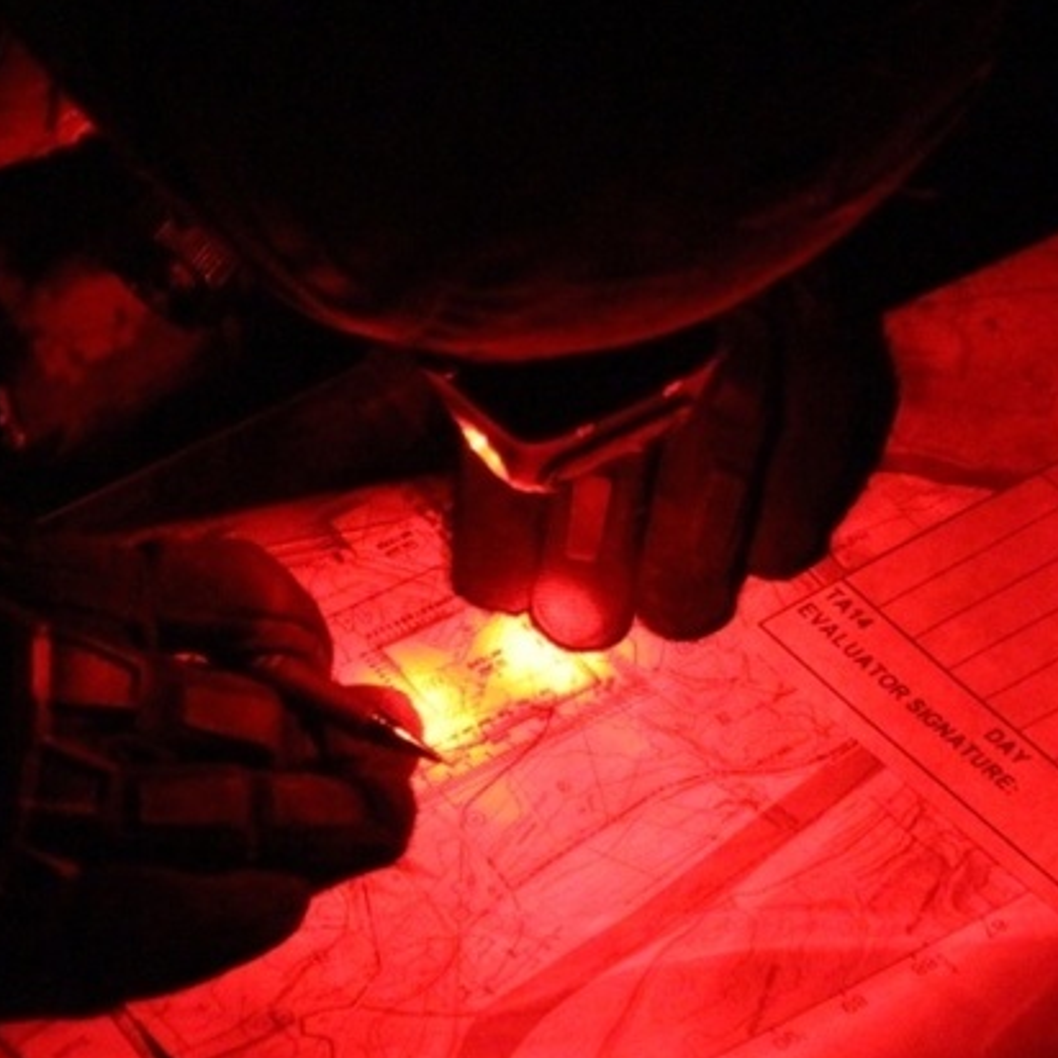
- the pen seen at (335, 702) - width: 8 millimetres
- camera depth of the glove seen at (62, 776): 565 millimetres
